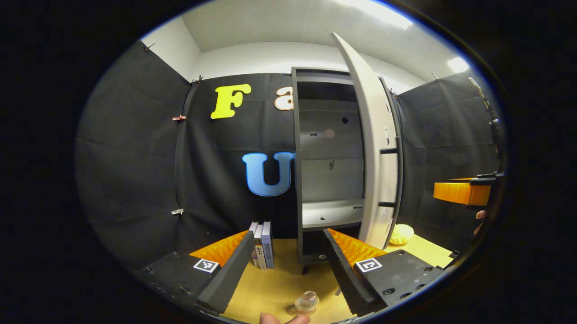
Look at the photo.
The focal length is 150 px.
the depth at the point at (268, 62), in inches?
35.6 in

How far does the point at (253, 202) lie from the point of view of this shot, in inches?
34.2 in

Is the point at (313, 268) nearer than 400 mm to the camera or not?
no

